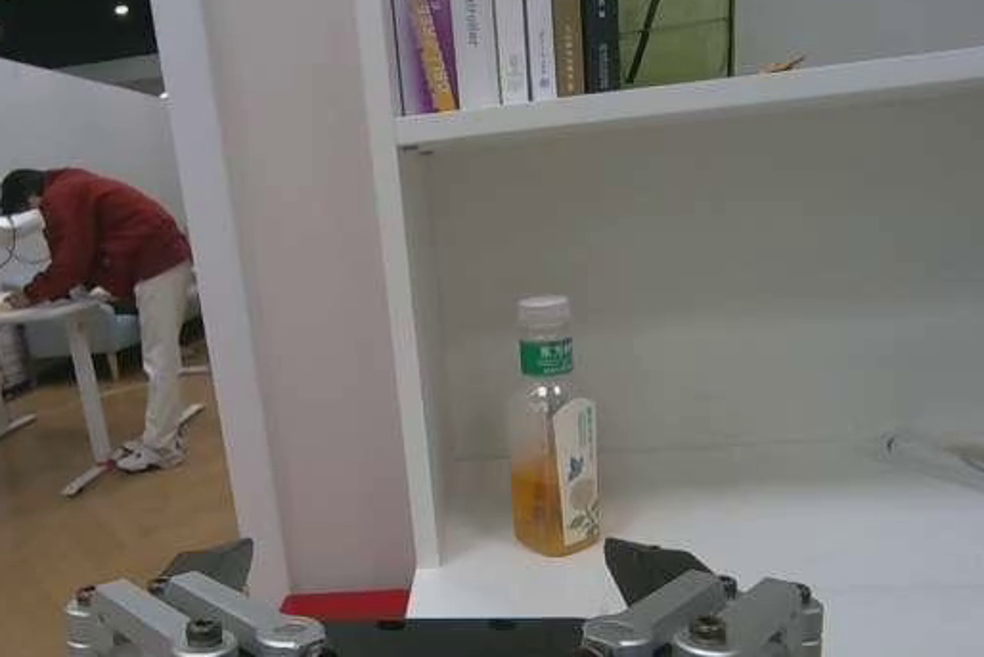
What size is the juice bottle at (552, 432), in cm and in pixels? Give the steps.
True size: about 20.3 cm
Opposite edges: (547, 297), (557, 553)
Apparent size = sqrt((557 - 547)^2 + (553 - 297)^2) = 256 px
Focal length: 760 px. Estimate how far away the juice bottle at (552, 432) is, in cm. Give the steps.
Distance = focal length * true size / apparent size = 760 * 20.3 / 256 = 60.3 cm
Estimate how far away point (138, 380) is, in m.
4.928
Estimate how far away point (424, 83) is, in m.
0.567
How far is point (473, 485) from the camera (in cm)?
75.9
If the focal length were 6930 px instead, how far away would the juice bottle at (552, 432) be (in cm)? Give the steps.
Distance = focal length * true size / apparent size = 6930 * 20.3 / 256 = 549.5 cm
